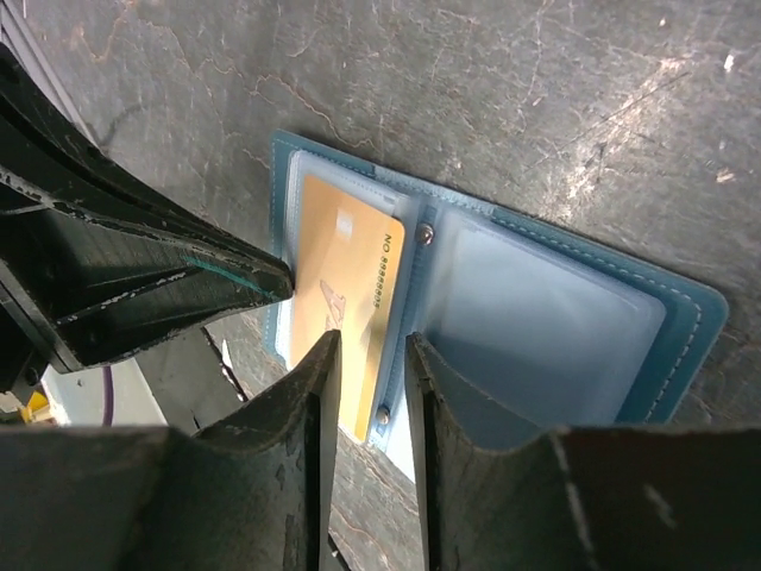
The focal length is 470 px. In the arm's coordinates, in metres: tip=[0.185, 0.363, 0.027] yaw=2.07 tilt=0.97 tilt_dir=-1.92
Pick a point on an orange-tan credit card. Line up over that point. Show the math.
Orange-tan credit card: pixel (350, 243)
Where the gripper would land: (385, 337)
Gap right in the image ≈ -0.015 m
Gap up in the image ≈ 0.030 m
Image right, in the arm's axes = (cos(yaw), sin(yaw)) = (cos(2.07), sin(2.07)) = (-0.479, 0.878)
Image up, in the arm's axes = (-sin(yaw), cos(yaw)) = (-0.878, -0.479)
Move = gap right * image right + gap up * image up = -0.015 * (-0.479, 0.878) + 0.030 * (-0.878, -0.479) = (-0.019, -0.028) m
Goal = tip + move = (0.185, 0.363) + (-0.019, -0.028) = (0.166, 0.335) m
Length of the move = sqrt((-0.019)^2 + (-0.028)^2) = 0.034 m
Already lined up (within 0.02 m)? 0.034 >= 0.02, so no
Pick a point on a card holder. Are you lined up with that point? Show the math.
Card holder: pixel (598, 336)
Where the gripper would land: (385, 337)
Gap right in the image ≈ 0.064 m
Gap up in the image ≈ 0.014 m
Image right, in the arm's axes = (cos(yaw), sin(yaw)) = (cos(2.07), sin(2.07)) = (-0.479, 0.878)
Image up, in the arm's axes = (-sin(yaw), cos(yaw)) = (-0.878, -0.479)
Move = gap right * image right + gap up * image up = 0.064 * (-0.479, 0.878) + 0.014 * (-0.878, -0.479) = (-0.043, 0.049) m
Goal = tip + move = (0.185, 0.363) + (-0.043, 0.049) = (0.142, 0.412) m
Length of the move = sqrt((-0.043)^2 + 0.049^2) = 0.065 m
Lined up (within 0.02 m)? 0.065 >= 0.02, so no
